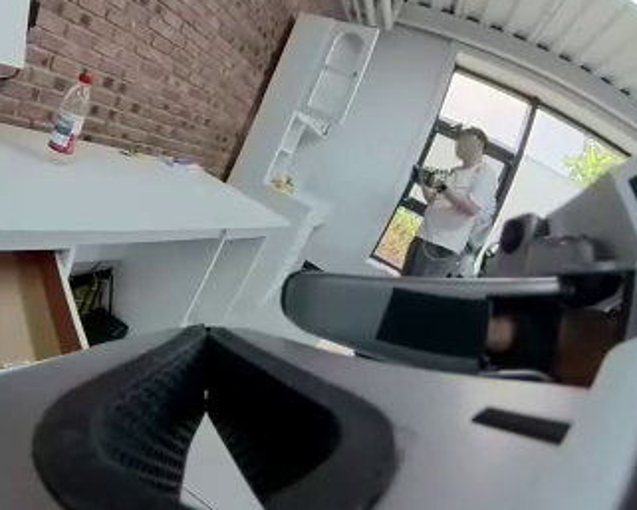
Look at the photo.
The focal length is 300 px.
**Question:** Give me the range from the camera to the spot at <131, 260>. Use meters.
**Answer:** 1.066

**Question:** I'd like to know the distance between the spot at <161, 211> and the spot at <187, 255>. Use meters.
**Answer:** 0.371

**Question:** Depth reading at the spot at <433, 28>? Use meters.
**Answer:** 2.493

**Question:** Given the spot at <139, 298> and the spot at <380, 94>, return the one farther from the camera.
**Answer:** spot at <380, 94>

**Question:** distance from camera to the spot at <421, 318>? Use meters.
**Answer:** 0.107

**Question:** In this photo, does the spot at <187, 255> lie less than 1.3 m from the point the shot was taken from?
**Answer:** Yep.

**Question:** What's the distance from my viewpoint to the spot at <161, 211>? Use meters.
**Answer:** 0.619

**Question:** Not the pixel distance, the real one: how far is the spot at <433, 28> from the spot at <380, 94>? Use meters.
**Answer:** 0.846

